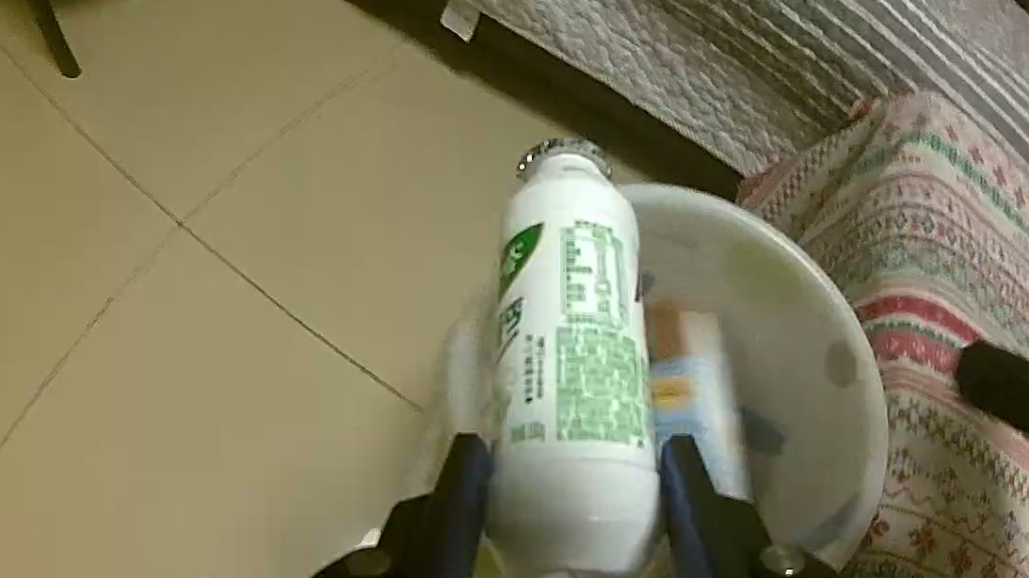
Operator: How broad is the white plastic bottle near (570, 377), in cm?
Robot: 3.3 cm
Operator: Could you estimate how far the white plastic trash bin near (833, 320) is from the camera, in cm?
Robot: 24.8 cm
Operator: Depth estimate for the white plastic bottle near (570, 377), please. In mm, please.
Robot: 115 mm
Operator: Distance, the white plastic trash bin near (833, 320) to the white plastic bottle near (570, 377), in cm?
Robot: 17.9 cm
